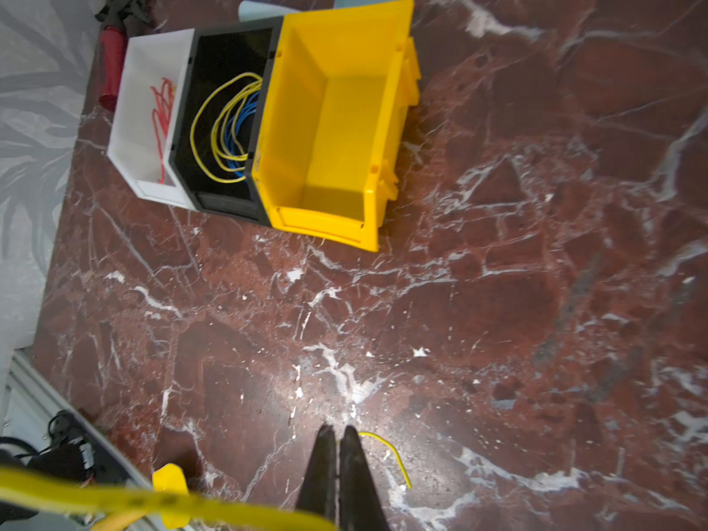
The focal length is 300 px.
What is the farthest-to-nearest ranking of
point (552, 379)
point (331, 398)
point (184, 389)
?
point (184, 389) → point (331, 398) → point (552, 379)

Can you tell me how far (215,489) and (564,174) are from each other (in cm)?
49.5

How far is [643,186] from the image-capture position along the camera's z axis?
0.791 feet

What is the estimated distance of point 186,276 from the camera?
16.01 inches

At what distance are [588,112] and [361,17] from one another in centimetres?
19.7

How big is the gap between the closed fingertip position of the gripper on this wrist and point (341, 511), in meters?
0.027

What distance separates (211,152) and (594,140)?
1.249 feet

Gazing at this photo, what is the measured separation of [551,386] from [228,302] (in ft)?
1.143

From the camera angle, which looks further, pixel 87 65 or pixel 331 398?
pixel 87 65

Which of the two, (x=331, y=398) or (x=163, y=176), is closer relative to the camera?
(x=331, y=398)

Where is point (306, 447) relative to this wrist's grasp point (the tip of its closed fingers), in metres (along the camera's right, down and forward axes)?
(-0.045, 0.136, 0.230)

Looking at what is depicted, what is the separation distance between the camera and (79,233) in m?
0.510

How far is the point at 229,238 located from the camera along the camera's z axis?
0.382m

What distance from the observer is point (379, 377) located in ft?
0.988

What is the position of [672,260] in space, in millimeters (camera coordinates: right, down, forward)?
(228, -3, 233)

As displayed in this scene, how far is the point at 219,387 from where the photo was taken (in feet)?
1.224

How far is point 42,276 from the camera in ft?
1.927

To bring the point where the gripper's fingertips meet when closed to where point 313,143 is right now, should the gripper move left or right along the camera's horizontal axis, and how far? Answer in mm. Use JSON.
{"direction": "left", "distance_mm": 39}

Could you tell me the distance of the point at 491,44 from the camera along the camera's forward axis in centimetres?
28.5

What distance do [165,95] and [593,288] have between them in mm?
528

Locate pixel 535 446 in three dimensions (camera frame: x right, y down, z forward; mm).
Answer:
(146, 138, 253)

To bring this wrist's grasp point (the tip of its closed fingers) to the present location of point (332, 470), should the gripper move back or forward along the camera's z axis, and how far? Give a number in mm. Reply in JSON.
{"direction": "back", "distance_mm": 20}

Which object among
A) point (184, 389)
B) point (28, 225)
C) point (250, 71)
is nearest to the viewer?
point (250, 71)

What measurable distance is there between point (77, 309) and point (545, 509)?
2.304ft

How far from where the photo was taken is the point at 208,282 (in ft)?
1.283

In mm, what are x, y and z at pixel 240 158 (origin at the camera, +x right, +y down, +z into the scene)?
(-130, -114, 332)

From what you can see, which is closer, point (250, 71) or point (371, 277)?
point (371, 277)
